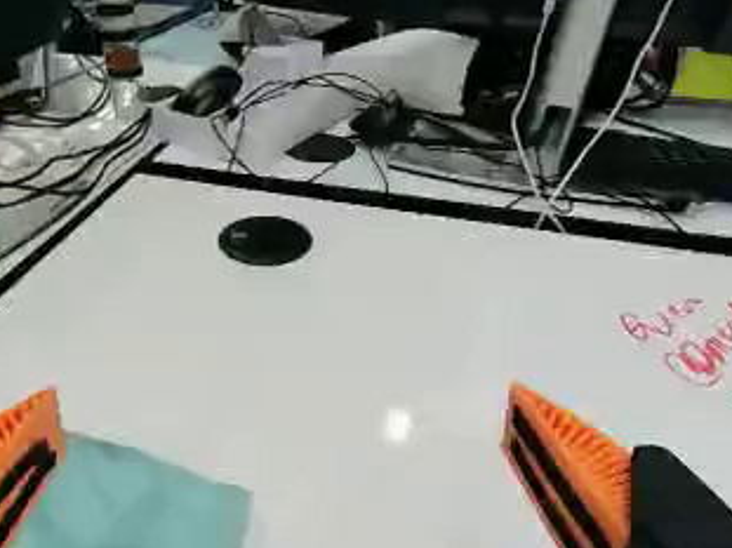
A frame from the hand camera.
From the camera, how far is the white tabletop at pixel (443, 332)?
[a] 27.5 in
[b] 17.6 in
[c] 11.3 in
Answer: b
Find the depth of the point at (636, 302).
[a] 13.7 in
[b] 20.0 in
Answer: b
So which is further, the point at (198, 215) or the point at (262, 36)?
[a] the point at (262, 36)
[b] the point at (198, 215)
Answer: a
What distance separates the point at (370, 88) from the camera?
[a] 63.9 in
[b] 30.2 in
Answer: b
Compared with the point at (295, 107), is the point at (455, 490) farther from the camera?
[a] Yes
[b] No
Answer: b
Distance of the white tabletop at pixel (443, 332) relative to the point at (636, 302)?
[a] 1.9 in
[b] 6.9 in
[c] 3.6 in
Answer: b
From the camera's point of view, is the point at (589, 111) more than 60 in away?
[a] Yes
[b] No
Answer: b
